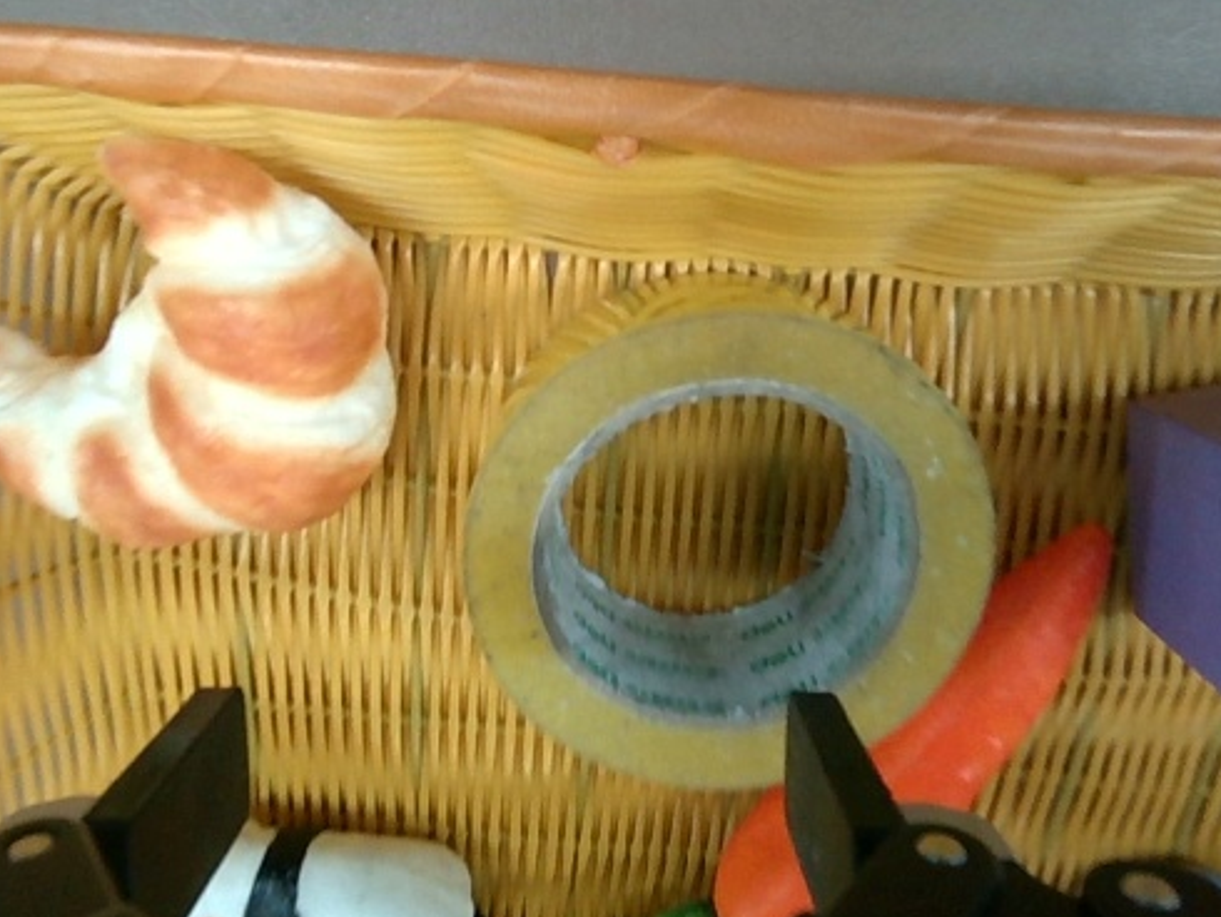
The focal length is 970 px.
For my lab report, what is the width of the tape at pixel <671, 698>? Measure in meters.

0.111 meters

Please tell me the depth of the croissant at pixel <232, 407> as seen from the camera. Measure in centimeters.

19.8 centimeters

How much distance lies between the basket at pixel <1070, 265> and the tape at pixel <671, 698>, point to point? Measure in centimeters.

13.7 centimeters

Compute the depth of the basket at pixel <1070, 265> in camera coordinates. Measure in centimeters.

22.2 centimeters

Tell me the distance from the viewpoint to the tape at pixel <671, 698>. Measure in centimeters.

22.5 centimeters

